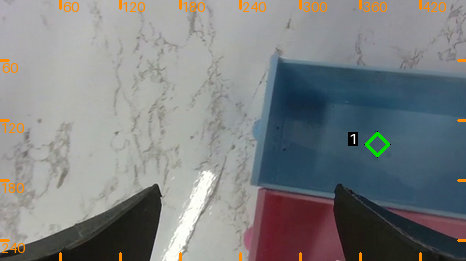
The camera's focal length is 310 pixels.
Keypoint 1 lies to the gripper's right.
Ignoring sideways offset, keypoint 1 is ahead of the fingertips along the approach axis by 72 millimeters.
